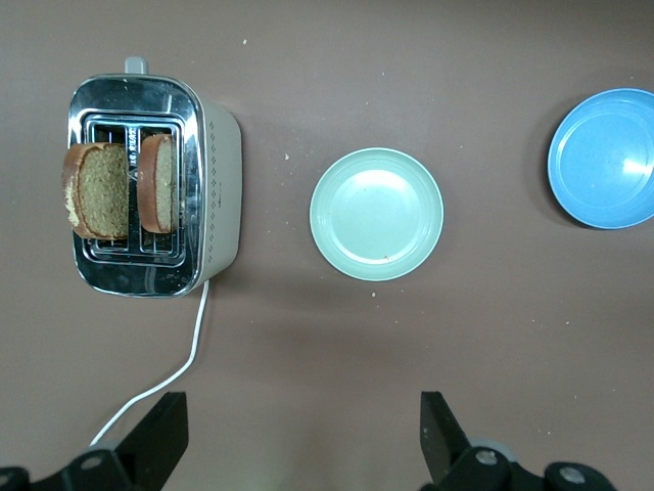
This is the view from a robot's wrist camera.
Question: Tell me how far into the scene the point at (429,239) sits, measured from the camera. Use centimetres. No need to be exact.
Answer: 60

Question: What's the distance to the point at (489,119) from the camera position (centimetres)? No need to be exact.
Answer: 59

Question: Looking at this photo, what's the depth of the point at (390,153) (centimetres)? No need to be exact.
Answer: 58

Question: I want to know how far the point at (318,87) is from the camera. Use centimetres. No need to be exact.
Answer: 59

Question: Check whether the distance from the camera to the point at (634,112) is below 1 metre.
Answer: yes

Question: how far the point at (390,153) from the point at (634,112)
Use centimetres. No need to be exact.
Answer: 36

